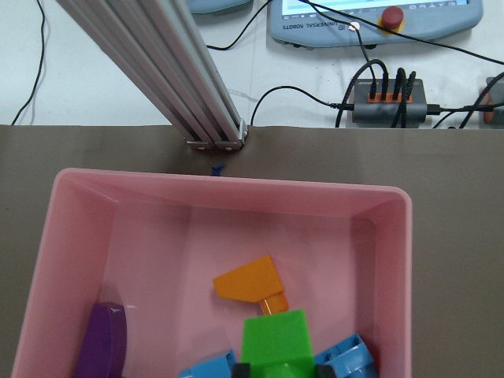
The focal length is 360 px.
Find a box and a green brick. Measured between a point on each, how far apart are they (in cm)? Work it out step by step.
Box: pixel (142, 242), depth ≈ 42.5 cm
Green brick: pixel (277, 350), depth ≈ 16.5 cm
Gap across the image ≈ 14.0 cm
Depth gap = 42.5 - 16.5 = 26.0 cm
Distance = √(gap across the image² + depth gap²) = √(14.0² + 26.0²) = 29.5 cm
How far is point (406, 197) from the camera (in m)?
0.290
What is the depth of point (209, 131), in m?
0.390
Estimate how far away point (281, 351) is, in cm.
16.4
